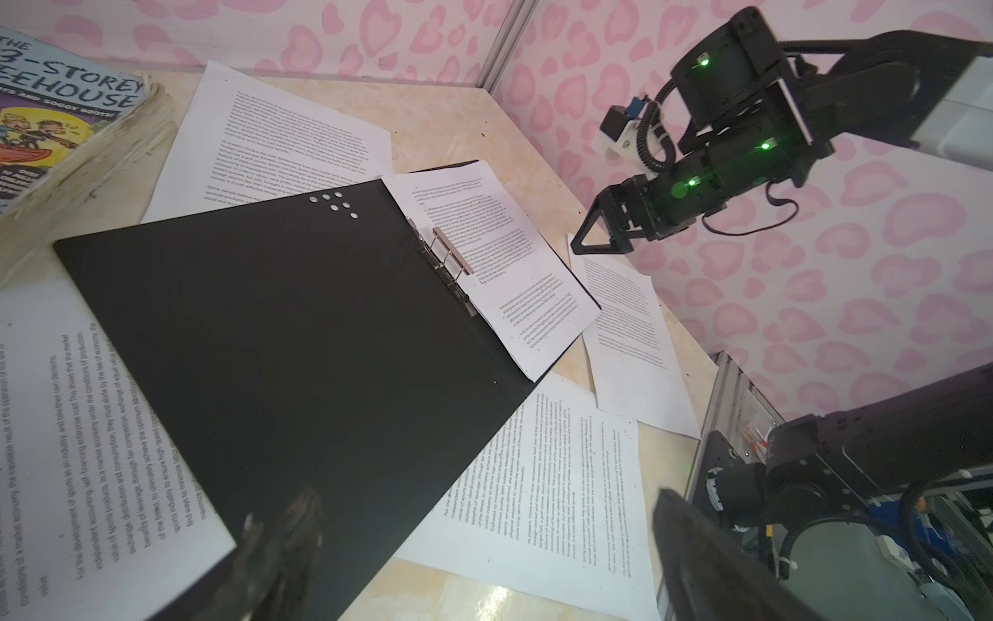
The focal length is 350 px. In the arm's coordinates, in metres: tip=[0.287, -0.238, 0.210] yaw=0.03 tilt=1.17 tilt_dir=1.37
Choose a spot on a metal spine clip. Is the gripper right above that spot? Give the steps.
Metal spine clip: at (439, 262)
Where the gripper would land: (337, 563)
Error right in the picture ~ 0.047 m
Error up in the picture ~ 0.276 m
Picture right, in the arm's axes = (cos(yaw), sin(yaw)) = (cos(0.03), sin(0.03)) = (1.000, 0.030)
Picture up, in the arm's axes = (-sin(yaw), cos(yaw)) = (-0.030, 1.000)
Move = error right * picture right + error up * picture up = 0.047 * (1.000, 0.030) + 0.276 * (-0.030, 1.000) = (0.039, 0.277) m
New position = tip + move = (0.287, -0.238) + (0.039, 0.277) = (0.326, 0.039) m
Distance to move = sqrt(0.039**2 + 0.277**2) = 0.280 m
Lined up (within 0.02 m)? 0.280 >= 0.02, so no
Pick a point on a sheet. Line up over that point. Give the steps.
Sheet: at (260, 145)
Where the gripper would land: (337, 563)
Error right in the picture ~ -0.165 m
Error up in the picture ~ 0.346 m
Picture right, in the arm's axes = (cos(yaw), sin(yaw)) = (cos(0.03), sin(0.03)) = (1.000, 0.030)
Picture up, in the arm's axes = (-sin(yaw), cos(yaw)) = (-0.030, 1.000)
Move = error right * picture right + error up * picture up = -0.165 * (1.000, 0.030) + 0.346 * (-0.030, 1.000) = (-0.175, 0.341) m
New position = tip + move = (0.287, -0.238) + (-0.175, 0.341) = (0.112, 0.103) m
Distance to move = sqrt((-0.175)**2 + 0.341**2) = 0.383 m
Lined up before moving (within 0.02 m)? 0.383 >= 0.02, so no
